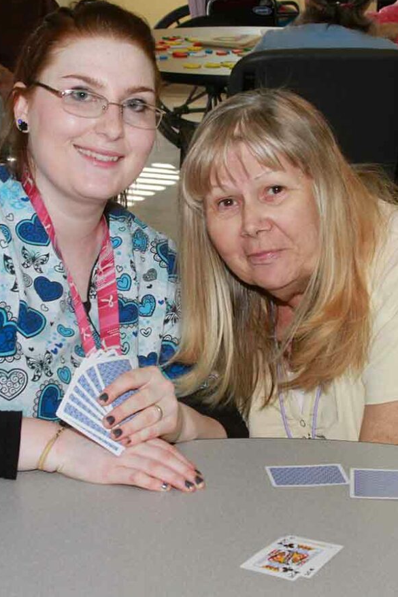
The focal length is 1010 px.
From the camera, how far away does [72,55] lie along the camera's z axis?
180cm

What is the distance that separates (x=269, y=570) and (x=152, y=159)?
5.93 m

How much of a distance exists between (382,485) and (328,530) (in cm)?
15

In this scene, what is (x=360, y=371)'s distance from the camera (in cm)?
178

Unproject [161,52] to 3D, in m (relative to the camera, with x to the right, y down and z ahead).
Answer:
(-0.17, -1.09, 4.51)

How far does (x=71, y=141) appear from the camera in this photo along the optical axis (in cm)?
177

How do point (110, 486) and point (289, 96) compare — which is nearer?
point (110, 486)

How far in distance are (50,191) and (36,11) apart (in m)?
3.44

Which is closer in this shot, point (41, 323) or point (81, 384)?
point (81, 384)

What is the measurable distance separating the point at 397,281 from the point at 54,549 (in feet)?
2.72

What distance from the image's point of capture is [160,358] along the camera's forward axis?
2.01 m

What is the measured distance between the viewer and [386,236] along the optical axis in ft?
6.01

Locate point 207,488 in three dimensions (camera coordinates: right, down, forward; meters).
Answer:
(0.01, 0.26, 1.40)

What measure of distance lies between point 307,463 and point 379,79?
2.28 metres

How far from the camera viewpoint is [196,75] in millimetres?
4056

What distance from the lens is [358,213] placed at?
182 centimetres

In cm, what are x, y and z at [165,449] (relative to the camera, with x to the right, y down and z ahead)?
(-5, 22, 149)

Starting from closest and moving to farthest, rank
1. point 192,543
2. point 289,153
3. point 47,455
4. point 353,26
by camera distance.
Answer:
point 192,543 < point 47,455 < point 289,153 < point 353,26

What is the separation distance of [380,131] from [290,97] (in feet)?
6.09

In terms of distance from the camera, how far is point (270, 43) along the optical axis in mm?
3990

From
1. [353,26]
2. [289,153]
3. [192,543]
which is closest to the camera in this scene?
[192,543]

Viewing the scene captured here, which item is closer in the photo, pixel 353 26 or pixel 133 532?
pixel 133 532

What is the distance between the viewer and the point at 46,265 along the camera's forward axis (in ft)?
5.87
